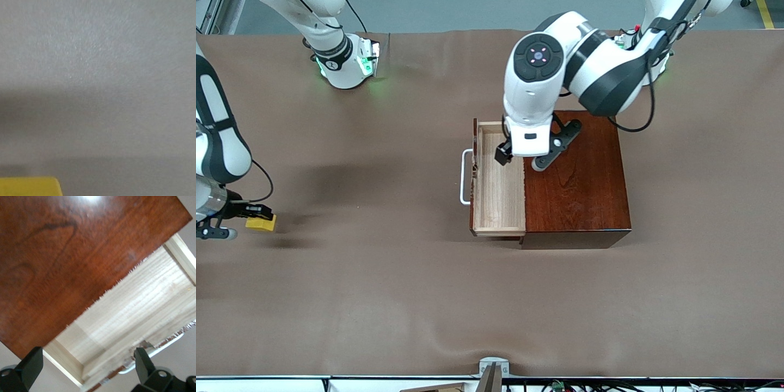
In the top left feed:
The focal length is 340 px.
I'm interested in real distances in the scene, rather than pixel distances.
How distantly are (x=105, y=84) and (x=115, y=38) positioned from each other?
0.087 feet

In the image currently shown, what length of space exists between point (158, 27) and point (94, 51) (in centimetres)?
3.9

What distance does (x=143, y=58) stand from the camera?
0.693 ft

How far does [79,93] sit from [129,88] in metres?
0.029

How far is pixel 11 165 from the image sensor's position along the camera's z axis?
0.665ft

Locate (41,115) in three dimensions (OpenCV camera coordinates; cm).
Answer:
(-3.4, 1.0, 20.4)

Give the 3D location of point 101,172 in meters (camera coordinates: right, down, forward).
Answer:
(0.002, 0.046, 0.211)

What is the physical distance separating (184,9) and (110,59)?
0.049 meters

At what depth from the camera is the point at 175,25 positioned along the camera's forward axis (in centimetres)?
21.3

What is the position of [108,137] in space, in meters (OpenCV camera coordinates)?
(0.006, 0.024, 0.211)

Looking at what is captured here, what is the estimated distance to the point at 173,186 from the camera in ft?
0.715

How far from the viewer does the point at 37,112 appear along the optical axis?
0.204m

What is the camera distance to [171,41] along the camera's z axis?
0.699 ft

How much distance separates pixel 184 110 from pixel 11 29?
0.370 feet

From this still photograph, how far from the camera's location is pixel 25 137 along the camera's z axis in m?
0.203

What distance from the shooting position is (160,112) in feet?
0.703

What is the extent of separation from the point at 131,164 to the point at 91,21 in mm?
88

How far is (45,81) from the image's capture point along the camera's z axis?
20.3cm
